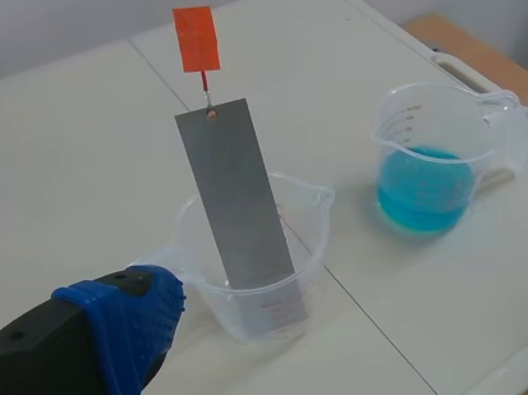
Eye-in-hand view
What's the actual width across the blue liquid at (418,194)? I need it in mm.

About 72 mm.

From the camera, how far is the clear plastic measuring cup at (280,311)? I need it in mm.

About 315 mm from the camera.

